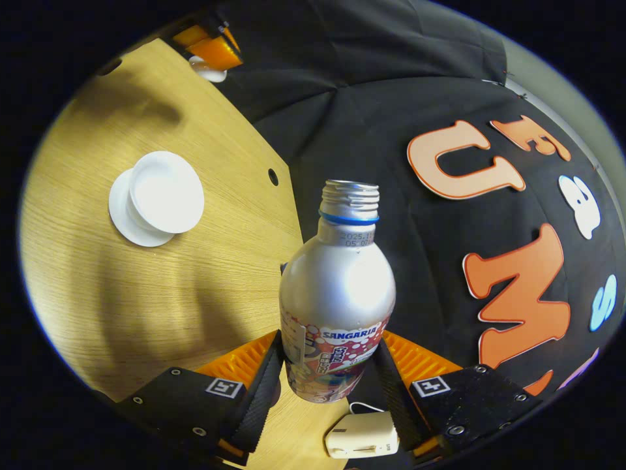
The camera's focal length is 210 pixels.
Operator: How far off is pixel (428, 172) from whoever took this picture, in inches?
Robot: about 19.4 in
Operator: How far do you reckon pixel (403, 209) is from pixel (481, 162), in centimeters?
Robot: about 30.5 cm
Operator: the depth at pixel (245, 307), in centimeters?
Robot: about 30.7 cm
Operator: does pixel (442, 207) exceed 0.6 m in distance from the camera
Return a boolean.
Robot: false
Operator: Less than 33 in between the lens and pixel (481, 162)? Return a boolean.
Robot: true
